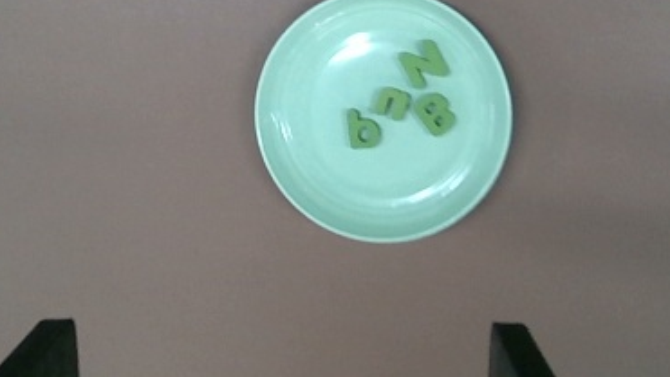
<question>Would a 60 centimetres advance of the TCP along its approach vector fall short of the green letter at pixel (363,130)? Reply YES or NO.</question>
<answer>NO</answer>
<question>How far must the arm move sideways so the gripper is aligned with the green letter at pixel (363,130)?</question>
<answer>3.9 centimetres to the right</answer>
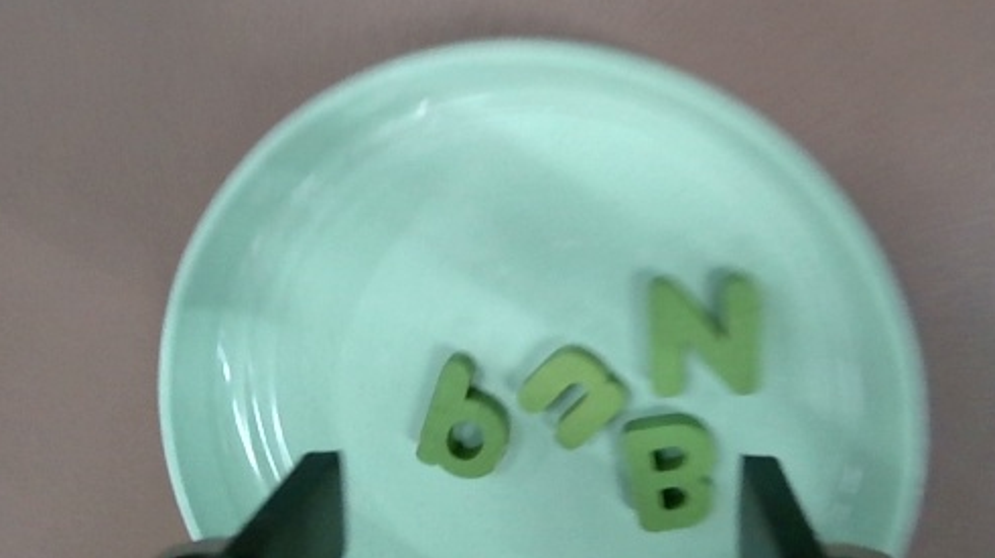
<question>Would a 11 centimetres advance of the TCP along its approach vector fall short of the green letter at pixel (468,427)? Reply YES or NO.</question>
<answer>NO</answer>
<question>How far must the arm move sideways so the gripper is aligned with the green letter at pixel (468,427)?</question>
<answer>2.5 centimetres to the left</answer>
